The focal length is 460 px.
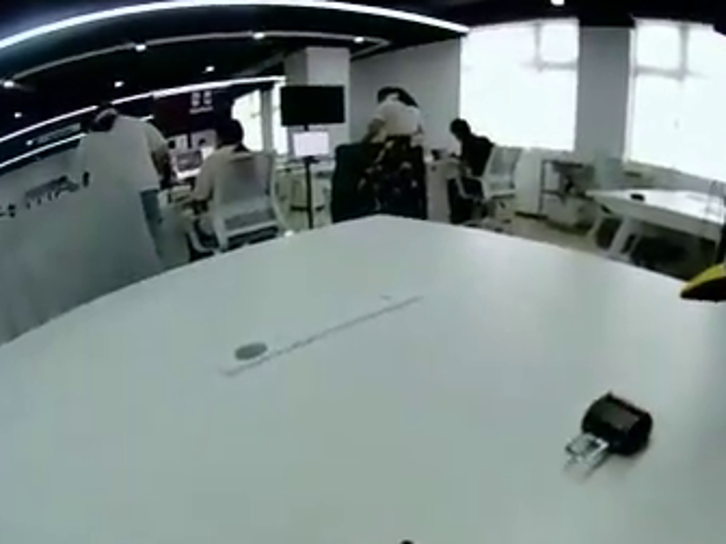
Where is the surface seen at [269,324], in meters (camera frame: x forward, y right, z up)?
(0.595, -0.124, -0.066)

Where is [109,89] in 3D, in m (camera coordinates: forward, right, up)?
(5.497, -3.651, 2.831)

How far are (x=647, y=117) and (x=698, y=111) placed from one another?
0.565 m

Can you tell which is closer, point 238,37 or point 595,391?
point 595,391

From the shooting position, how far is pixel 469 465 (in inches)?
12.15

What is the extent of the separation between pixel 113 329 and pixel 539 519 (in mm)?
667

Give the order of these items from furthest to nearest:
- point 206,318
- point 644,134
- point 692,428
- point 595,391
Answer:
point 644,134 → point 206,318 → point 595,391 → point 692,428

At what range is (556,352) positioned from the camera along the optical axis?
46.8 cm

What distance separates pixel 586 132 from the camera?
438.1 cm

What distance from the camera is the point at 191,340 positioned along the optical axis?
0.579 meters

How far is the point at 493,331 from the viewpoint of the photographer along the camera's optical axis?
1.736ft

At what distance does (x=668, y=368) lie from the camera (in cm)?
41.9

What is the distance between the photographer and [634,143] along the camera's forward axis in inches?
159.06

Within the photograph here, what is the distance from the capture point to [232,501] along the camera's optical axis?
11.53 inches

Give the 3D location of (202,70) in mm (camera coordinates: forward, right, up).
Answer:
(6488, -2597, 3315)

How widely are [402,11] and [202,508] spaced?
19.505ft

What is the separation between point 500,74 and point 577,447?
221.74 inches

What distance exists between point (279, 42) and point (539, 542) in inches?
274.16

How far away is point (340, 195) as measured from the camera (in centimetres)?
305.4

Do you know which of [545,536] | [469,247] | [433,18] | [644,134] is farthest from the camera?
[433,18]

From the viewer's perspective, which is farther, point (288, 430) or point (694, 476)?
point (288, 430)

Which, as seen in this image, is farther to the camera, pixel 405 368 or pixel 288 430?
pixel 405 368

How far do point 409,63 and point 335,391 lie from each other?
6483mm
